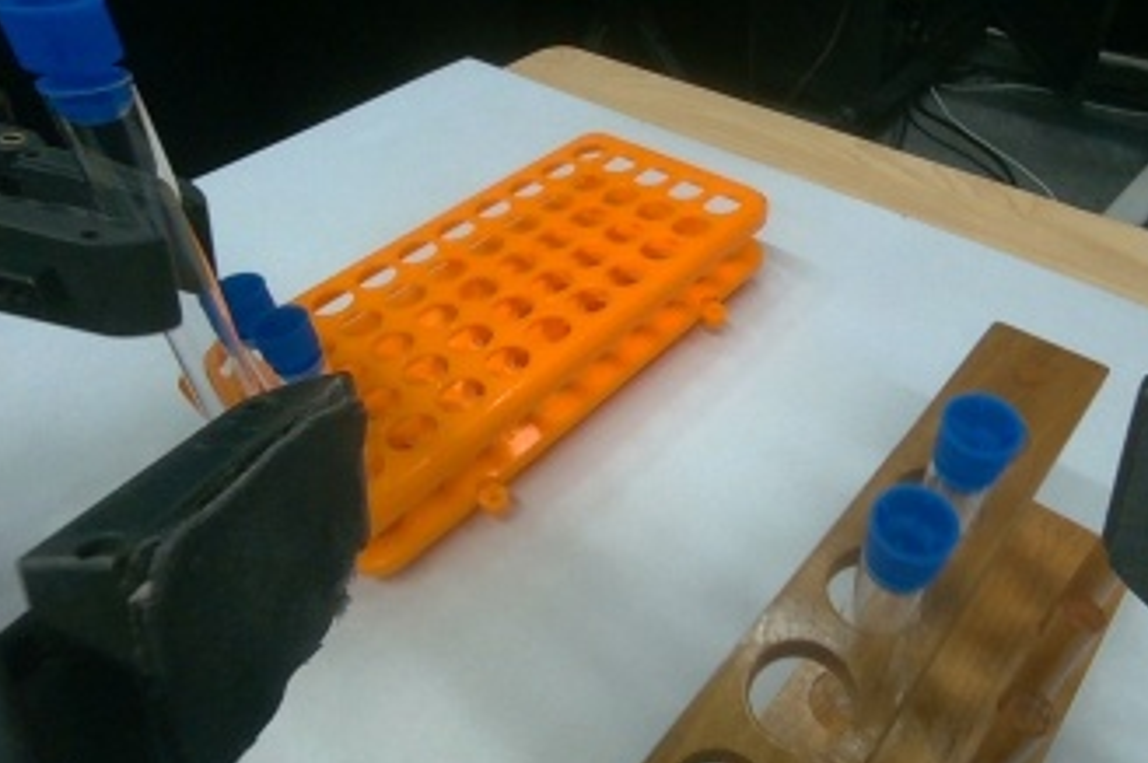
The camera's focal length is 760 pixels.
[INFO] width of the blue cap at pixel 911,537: 15 millimeters
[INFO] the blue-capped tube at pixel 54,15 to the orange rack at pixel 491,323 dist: 194 millimeters
